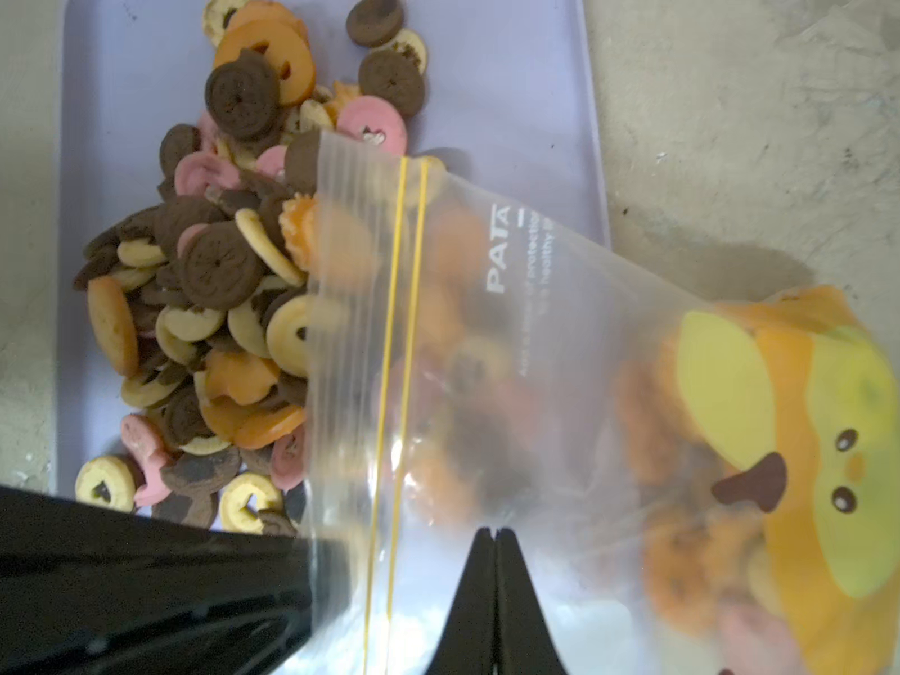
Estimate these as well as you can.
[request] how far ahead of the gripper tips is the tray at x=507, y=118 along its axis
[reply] The tray at x=507, y=118 is 15.0 centimetres ahead.
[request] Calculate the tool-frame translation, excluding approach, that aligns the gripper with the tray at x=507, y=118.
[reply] Move the gripper 0.6 centimetres to the right and 9.4 centimetres up.
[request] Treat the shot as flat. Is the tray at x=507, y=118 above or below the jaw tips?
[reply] In the shot, the tray at x=507, y=118 is above the jaw tips.
